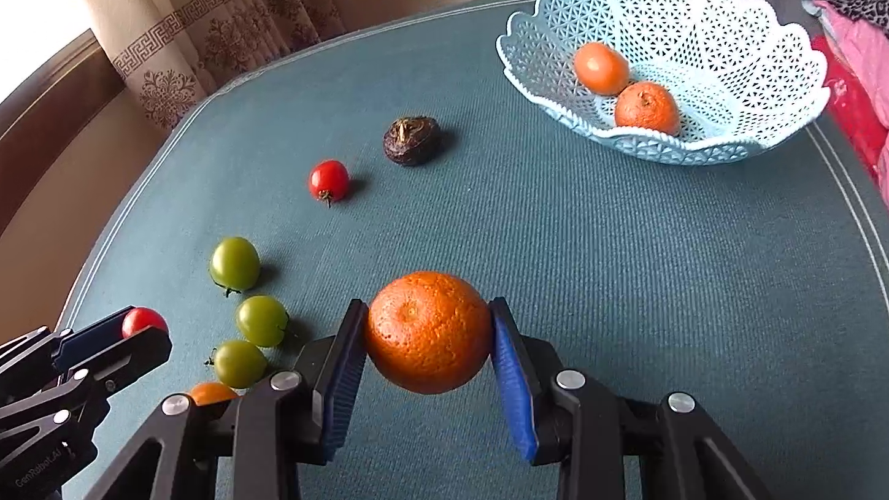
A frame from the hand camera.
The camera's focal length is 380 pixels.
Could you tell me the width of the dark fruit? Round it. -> 4 cm
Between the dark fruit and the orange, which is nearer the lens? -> the orange
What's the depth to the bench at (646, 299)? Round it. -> 14 cm
